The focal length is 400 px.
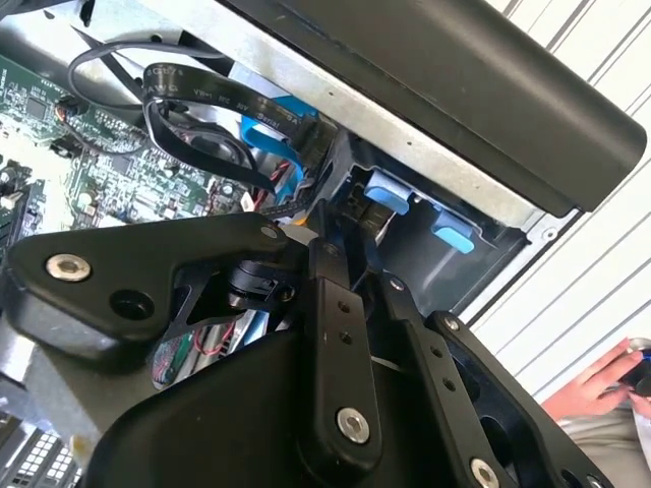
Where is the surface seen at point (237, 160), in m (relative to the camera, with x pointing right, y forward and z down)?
(-0.061, 0.280, -0.058)

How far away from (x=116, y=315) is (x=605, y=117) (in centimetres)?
14.4

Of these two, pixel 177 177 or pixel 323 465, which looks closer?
pixel 323 465

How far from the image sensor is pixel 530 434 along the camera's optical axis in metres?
0.084

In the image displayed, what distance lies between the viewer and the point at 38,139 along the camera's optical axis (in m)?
0.270

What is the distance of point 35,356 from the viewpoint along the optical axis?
0.207 ft

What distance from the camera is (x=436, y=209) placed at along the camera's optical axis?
15.9cm

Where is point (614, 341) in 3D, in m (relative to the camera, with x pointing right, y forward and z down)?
(0.292, 0.400, 0.098)

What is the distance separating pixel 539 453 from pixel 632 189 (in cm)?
32.1

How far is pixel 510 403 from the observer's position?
92 mm

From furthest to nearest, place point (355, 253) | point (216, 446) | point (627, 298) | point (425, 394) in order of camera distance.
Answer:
1. point (627, 298)
2. point (355, 253)
3. point (425, 394)
4. point (216, 446)

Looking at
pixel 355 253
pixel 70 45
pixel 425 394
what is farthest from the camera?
pixel 70 45

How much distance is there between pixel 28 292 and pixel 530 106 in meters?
0.130

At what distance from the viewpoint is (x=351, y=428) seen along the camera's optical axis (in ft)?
0.208

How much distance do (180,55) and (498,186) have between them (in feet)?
0.464

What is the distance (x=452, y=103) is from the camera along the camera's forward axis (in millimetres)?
117

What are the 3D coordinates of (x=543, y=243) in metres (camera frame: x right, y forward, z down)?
(0.077, 0.141, 0.000)

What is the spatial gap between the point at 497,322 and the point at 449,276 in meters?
0.231

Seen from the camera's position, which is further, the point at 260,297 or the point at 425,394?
the point at 260,297

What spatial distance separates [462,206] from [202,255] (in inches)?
3.99

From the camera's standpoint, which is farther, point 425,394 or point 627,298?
point 627,298

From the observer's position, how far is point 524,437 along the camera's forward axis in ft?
0.280

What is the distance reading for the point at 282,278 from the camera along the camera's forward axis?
4.26 inches
